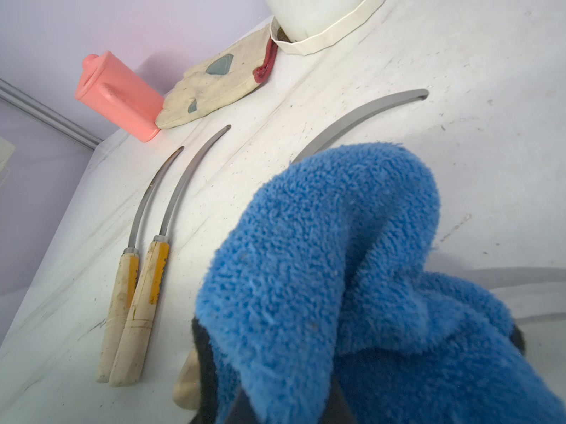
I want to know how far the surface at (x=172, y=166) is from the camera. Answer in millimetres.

370 millimetres

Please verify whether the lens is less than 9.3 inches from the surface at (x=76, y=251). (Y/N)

N

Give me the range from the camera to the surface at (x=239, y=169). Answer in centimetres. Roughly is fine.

27 centimetres

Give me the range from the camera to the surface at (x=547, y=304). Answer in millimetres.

107 millimetres

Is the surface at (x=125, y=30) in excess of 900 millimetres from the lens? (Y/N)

N

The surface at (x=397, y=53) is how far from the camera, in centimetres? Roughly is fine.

21 centimetres

